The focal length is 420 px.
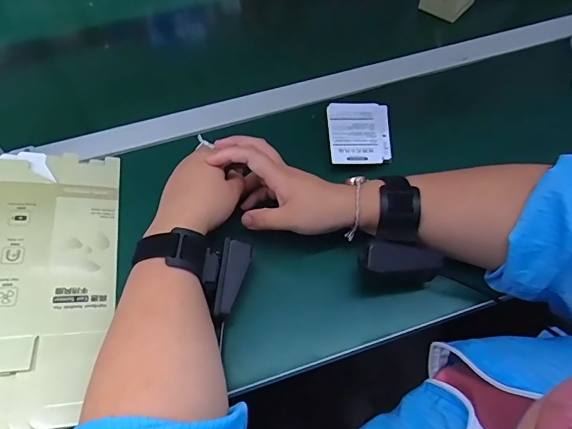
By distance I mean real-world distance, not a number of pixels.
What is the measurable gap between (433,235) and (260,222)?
0.159 metres

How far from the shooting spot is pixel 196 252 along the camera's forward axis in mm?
349

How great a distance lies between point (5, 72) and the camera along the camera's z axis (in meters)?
0.833

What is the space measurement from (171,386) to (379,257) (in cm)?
19.3

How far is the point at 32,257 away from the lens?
0.388 meters

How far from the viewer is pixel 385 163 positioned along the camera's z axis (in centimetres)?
46.6

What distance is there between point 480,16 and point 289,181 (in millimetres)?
573

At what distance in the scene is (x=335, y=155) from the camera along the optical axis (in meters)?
0.463

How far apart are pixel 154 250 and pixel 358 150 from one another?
24.6 centimetres

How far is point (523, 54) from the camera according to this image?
1.870 feet

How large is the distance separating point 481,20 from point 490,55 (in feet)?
0.780

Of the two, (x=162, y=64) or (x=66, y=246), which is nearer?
(x=66, y=246)

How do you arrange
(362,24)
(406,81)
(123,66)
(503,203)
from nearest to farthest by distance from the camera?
(503,203)
(406,81)
(123,66)
(362,24)

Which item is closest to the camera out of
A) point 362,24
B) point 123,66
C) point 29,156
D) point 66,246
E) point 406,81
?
point 66,246

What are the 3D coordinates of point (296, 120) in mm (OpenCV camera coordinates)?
(13, -116, 512)

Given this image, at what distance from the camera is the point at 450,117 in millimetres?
571

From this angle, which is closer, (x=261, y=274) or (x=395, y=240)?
(x=395, y=240)

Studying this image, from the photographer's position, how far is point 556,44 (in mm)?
570

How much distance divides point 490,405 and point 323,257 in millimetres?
184

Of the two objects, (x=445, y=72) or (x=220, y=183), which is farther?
(x=445, y=72)

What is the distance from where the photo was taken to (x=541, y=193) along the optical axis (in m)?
0.335

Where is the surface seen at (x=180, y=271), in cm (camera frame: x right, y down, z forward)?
(-8.4, 4.5, 33.1)

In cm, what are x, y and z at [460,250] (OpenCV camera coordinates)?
(15.8, 3.3, 37.9)
